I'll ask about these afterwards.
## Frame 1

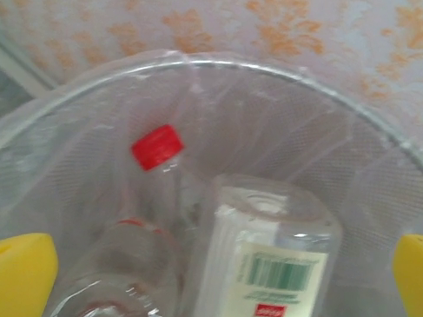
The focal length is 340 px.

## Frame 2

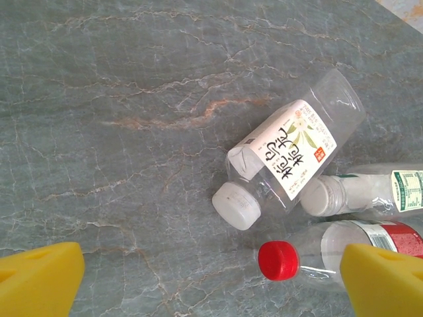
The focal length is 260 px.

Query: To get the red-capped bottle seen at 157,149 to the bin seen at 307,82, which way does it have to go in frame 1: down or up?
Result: up
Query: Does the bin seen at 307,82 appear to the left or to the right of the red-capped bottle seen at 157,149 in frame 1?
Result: right
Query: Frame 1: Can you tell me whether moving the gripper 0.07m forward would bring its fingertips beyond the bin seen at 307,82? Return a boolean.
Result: false
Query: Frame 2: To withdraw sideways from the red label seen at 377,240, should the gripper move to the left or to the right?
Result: left
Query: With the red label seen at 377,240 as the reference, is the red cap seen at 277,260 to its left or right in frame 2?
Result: left
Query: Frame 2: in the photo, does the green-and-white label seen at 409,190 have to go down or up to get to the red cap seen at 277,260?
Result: down
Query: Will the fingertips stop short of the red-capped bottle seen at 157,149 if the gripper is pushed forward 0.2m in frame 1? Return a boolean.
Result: false
